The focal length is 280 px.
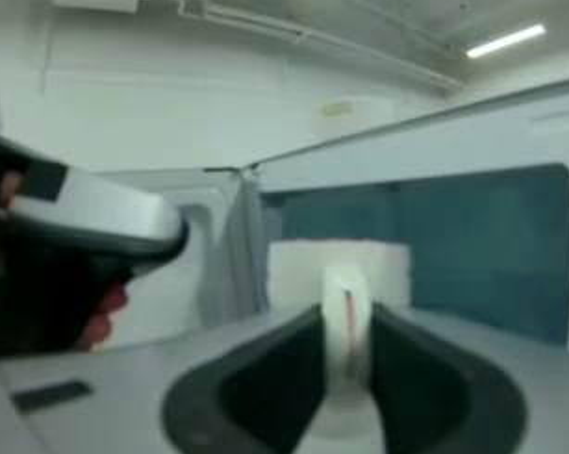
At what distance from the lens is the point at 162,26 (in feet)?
8.632

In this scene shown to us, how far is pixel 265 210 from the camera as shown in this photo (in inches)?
12.33

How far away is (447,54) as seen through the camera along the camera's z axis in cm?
406.5

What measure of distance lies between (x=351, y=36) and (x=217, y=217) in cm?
411.4

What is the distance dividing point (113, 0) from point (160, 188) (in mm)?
3265

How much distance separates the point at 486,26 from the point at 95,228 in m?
5.938

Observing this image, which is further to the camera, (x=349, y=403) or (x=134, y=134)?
(x=134, y=134)

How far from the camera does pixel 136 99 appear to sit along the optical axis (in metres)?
2.596

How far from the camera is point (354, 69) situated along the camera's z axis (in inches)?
147.33

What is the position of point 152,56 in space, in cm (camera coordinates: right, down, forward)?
(-151.0, -175.0, 262.8)

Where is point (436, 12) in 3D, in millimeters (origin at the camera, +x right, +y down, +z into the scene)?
(2415, -3543, 3288)

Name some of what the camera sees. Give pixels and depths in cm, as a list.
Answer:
- cup (338,267): 11.4 cm
- handle (343,323): 10.6 cm

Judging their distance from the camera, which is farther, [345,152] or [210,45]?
[210,45]

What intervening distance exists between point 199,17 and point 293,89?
1.428m

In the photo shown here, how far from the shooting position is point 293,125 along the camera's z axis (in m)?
3.310

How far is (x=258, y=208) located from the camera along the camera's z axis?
309 mm

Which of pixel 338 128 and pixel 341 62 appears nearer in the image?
pixel 338 128

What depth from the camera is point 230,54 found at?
2968 mm
